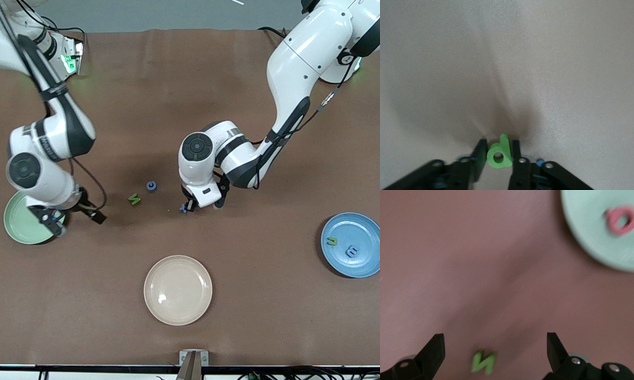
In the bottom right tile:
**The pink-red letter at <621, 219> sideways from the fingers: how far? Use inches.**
right: 5.9 in

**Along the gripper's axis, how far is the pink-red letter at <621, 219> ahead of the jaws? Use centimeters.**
5.9 cm

